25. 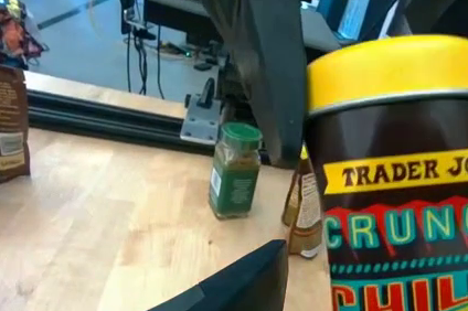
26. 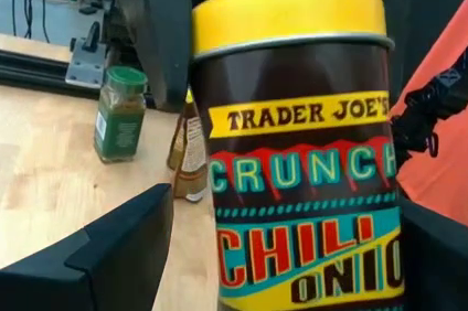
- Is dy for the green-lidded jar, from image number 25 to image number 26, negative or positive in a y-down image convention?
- Negative.
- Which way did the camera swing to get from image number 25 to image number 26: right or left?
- Right.
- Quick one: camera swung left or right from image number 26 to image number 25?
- Left.
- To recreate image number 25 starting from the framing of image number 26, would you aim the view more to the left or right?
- Left.
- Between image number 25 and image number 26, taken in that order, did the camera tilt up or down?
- Down.
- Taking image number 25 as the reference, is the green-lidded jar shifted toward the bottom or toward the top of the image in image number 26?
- Toward the top.
